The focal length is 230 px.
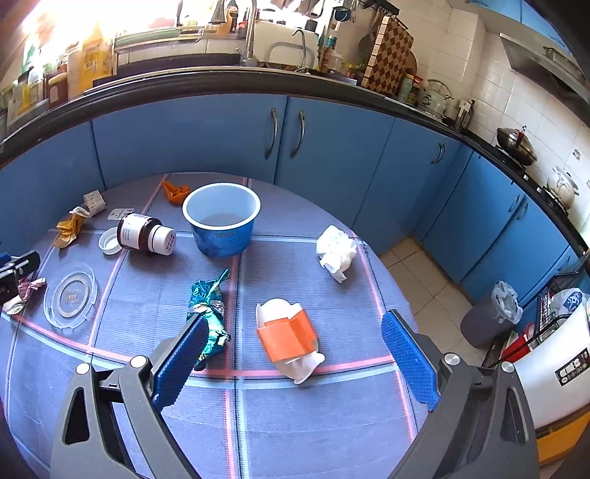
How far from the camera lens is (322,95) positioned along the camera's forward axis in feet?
1.316

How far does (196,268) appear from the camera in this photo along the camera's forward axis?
0.231 metres

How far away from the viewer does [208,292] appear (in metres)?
0.191

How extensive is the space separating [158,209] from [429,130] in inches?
33.84

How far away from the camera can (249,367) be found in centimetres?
17.2

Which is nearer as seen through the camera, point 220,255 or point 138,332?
point 138,332

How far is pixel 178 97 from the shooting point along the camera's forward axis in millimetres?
270

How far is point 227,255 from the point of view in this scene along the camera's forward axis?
24.6 cm

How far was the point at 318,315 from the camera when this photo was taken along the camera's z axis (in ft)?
0.716

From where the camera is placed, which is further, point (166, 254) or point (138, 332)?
point (166, 254)

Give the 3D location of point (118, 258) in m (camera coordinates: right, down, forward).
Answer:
(-0.211, 0.009, 0.214)

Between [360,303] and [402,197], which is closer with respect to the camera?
[360,303]

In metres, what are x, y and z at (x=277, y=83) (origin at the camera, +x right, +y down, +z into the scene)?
(-0.032, -0.312, 0.339)

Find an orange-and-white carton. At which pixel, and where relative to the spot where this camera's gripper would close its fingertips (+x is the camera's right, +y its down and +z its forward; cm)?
[290, 341], offset (-0.4, 3.3, 3.5)

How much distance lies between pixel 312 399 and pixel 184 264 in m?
0.188

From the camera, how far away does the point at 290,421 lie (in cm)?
14.4

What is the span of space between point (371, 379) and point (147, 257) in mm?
272

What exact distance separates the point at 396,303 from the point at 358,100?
476 millimetres
